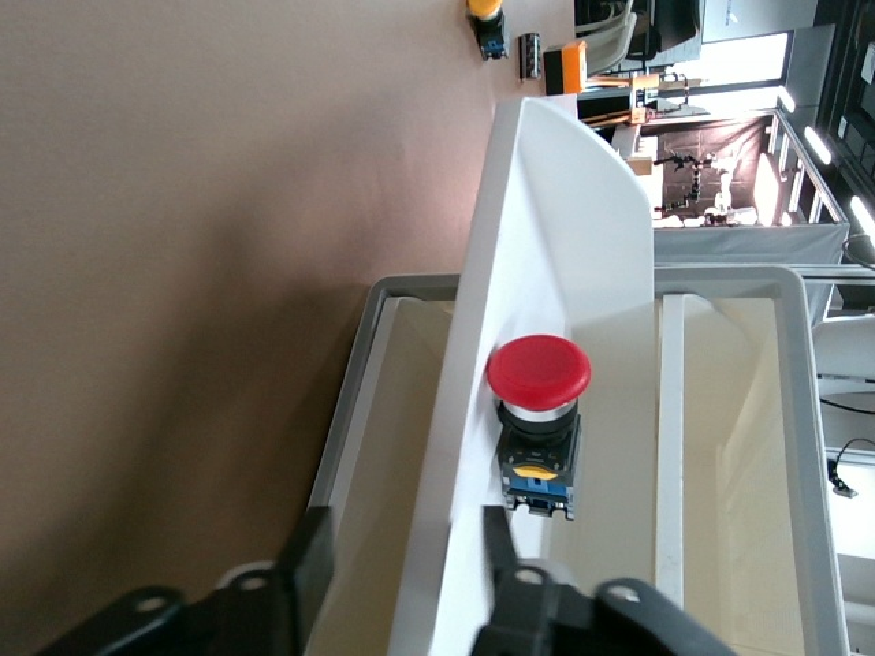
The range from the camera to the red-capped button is 20.1 cm.
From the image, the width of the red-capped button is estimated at 3.9 cm.
